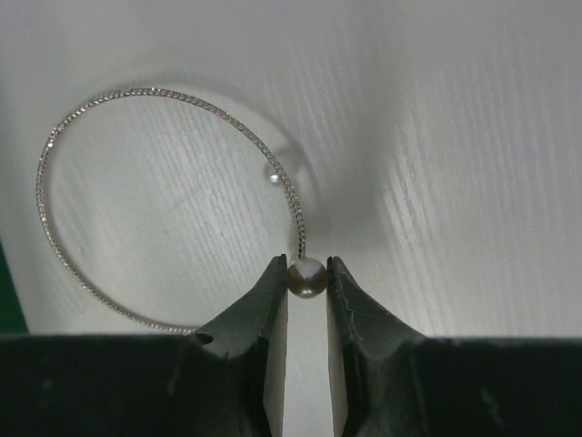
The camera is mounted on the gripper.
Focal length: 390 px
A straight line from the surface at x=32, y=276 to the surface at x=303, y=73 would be 15.1 centimetres long.
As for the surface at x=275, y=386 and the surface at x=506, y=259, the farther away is the surface at x=506, y=259.
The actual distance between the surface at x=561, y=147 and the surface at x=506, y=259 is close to 4.7 centimetres.
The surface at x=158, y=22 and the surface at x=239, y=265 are 9.5 centimetres apart.
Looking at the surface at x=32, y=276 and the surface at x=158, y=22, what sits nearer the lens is the surface at x=158, y=22.
